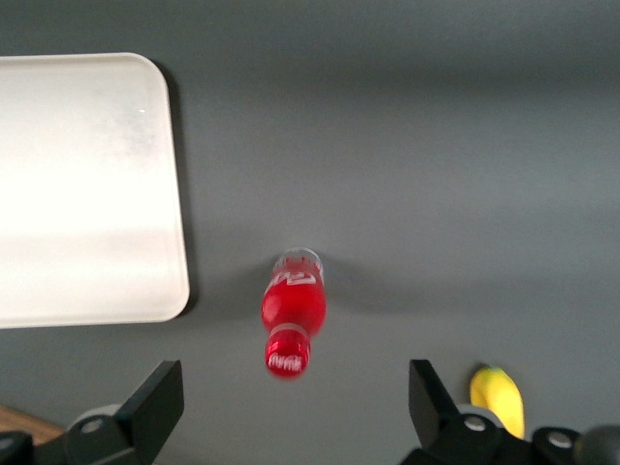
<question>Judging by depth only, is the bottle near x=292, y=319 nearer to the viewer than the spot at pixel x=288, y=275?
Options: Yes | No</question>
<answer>Yes</answer>
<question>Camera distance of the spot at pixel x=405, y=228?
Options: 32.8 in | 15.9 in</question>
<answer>15.9 in</answer>
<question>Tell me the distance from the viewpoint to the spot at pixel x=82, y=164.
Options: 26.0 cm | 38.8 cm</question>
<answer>38.8 cm</answer>
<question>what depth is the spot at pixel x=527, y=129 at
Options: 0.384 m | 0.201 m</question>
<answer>0.384 m</answer>
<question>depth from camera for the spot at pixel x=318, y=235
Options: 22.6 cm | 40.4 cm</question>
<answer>40.4 cm</answer>
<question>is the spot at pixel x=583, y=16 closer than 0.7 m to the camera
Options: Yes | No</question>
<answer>Yes</answer>
